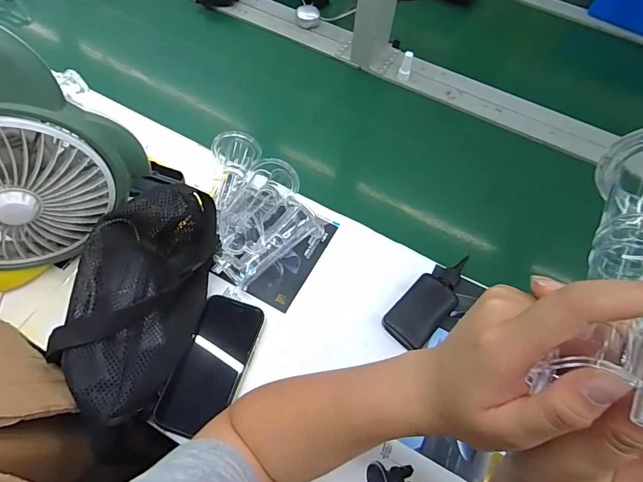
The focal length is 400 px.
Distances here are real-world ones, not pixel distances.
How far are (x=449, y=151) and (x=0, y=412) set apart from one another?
0.69m

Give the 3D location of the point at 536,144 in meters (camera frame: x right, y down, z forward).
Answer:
(0.299, -0.135, 0.555)

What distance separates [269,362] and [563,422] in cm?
34.7

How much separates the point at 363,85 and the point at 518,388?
2.459ft

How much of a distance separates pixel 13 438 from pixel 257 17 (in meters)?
0.77

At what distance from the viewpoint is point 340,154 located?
2.965ft

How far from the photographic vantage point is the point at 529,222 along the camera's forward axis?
0.56 metres

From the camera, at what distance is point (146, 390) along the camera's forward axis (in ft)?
1.39

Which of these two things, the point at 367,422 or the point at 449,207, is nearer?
the point at 367,422

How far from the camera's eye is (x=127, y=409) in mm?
372

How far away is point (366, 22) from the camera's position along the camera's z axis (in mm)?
655

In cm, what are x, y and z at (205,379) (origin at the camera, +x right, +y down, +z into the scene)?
(-13.0, 15.5, 44.7)

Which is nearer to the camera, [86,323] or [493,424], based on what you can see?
[493,424]

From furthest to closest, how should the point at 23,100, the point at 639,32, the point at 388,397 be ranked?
the point at 639,32 > the point at 23,100 > the point at 388,397

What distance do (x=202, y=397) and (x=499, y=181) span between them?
51.7 cm

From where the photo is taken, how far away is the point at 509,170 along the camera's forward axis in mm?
598

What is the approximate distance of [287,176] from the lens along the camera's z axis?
53.3cm

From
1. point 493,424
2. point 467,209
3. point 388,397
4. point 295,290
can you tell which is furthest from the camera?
point 467,209

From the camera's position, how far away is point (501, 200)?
2.008 feet

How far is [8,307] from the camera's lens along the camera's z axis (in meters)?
0.47

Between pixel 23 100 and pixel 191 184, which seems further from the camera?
pixel 191 184

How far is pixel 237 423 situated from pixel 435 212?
1.768 ft

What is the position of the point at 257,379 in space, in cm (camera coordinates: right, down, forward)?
(-7.2, 15.4, 44.4)
